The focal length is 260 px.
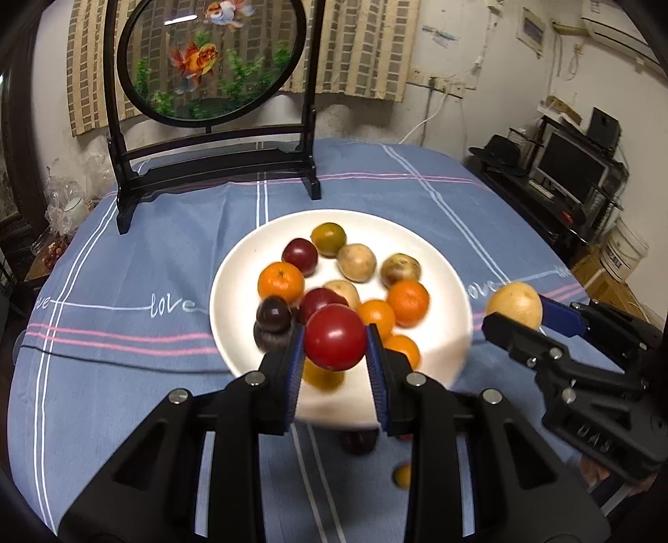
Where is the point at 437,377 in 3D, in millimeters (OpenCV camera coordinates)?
(88, 95, 189)

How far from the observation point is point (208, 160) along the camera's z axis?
14.75 inches

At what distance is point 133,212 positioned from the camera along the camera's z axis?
13.53 inches

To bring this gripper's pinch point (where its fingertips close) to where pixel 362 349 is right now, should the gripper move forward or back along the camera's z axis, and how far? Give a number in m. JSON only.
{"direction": "back", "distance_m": 0.020}

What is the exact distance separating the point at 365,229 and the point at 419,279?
100 millimetres

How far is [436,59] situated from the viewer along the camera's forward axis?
0.826m

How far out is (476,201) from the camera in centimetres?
45.0

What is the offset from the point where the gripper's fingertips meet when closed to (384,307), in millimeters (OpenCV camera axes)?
(44, 2, 87)

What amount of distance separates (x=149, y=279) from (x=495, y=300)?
335 millimetres

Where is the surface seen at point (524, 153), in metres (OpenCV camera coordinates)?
(1.090, -0.636, 1.063)

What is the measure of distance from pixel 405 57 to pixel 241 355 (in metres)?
1.061

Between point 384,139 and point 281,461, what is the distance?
1.212 metres

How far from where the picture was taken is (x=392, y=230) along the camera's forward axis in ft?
1.046

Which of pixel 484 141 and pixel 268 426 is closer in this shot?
pixel 268 426

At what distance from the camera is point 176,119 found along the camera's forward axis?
299 millimetres

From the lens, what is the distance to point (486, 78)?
2.928ft

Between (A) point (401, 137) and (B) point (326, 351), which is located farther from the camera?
(A) point (401, 137)

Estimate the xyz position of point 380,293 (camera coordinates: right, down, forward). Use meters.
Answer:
(0.051, 0.031, 0.274)

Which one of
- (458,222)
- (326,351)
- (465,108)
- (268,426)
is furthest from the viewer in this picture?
(465,108)

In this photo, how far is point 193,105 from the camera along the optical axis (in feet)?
0.986

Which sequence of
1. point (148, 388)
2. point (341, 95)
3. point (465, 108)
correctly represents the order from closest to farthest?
point (148, 388) → point (341, 95) → point (465, 108)

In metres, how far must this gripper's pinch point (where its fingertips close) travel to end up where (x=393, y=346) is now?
0.087

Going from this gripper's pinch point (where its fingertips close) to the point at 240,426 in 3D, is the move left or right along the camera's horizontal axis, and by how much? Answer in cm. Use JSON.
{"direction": "left", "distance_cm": 2.5}

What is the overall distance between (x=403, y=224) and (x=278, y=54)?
335mm

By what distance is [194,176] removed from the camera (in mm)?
378

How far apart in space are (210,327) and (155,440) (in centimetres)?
17.9

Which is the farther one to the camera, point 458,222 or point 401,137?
point 401,137
